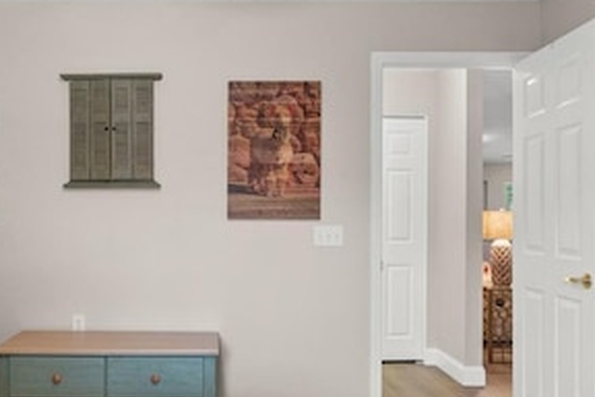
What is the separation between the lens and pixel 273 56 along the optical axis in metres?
3.39

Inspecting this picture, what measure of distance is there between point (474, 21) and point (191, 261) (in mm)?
2109

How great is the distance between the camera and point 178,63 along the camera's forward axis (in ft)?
10.9

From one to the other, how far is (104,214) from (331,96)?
4.80ft

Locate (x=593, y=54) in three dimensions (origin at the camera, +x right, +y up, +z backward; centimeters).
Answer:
(126, 62, -278)

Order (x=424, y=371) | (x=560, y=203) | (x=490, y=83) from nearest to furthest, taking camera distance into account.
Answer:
1. (x=560, y=203)
2. (x=424, y=371)
3. (x=490, y=83)

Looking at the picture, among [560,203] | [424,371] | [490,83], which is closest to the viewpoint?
[560,203]

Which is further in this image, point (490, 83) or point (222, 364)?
point (490, 83)

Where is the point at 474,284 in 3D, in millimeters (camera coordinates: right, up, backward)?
(1330, -671, -4790)

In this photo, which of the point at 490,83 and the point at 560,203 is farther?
the point at 490,83

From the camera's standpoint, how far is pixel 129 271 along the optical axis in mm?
3263

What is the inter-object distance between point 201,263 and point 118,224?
1.72ft

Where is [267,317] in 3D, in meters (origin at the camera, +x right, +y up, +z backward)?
(-0.19, -0.68, -3.36)

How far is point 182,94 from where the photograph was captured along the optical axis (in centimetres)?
333

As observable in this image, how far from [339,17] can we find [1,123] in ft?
6.65

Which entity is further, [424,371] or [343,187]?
[424,371]

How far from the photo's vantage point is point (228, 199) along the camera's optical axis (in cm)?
335

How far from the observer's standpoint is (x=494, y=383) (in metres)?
4.73

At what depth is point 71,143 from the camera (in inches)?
128

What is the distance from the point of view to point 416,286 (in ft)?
17.4

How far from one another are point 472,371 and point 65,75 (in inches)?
141

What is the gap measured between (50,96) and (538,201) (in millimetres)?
2709

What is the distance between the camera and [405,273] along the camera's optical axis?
5.30 m
